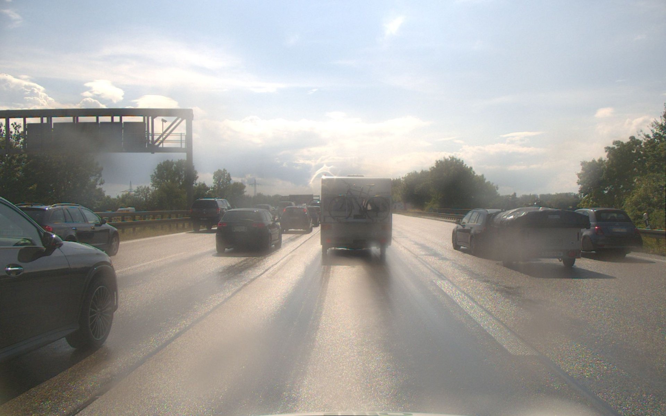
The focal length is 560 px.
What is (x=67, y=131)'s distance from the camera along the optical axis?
134ft

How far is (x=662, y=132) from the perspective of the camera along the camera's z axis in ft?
94.7

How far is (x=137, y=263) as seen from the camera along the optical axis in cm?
1444

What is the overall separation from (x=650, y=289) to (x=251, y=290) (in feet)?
24.2

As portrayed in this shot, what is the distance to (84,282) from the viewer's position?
5664 millimetres

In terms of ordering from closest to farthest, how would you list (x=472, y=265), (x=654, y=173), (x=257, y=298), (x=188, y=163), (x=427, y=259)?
(x=257, y=298) < (x=472, y=265) < (x=427, y=259) < (x=654, y=173) < (x=188, y=163)

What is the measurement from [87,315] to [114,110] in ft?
123

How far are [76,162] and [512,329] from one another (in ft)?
223

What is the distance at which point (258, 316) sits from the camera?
7.67 meters

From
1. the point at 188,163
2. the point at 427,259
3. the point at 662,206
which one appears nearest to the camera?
the point at 427,259

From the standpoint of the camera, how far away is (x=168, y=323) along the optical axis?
23.8 feet

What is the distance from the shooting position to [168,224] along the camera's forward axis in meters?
30.7

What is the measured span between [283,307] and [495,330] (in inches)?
125

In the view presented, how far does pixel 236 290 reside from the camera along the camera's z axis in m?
9.91

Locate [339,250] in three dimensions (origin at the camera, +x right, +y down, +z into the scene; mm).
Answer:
(36, 1294, 16553)

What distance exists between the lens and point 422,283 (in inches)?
448

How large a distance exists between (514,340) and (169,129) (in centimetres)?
3640

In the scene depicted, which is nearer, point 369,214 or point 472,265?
point 472,265

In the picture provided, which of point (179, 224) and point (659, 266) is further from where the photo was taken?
point (179, 224)

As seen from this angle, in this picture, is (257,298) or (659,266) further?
(659,266)

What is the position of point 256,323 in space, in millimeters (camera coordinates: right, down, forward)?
(-1073, 1474, 7293)

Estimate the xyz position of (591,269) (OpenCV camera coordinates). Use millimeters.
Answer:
(6130, 1498, 13573)

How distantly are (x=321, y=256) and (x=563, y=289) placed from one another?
789 centimetres
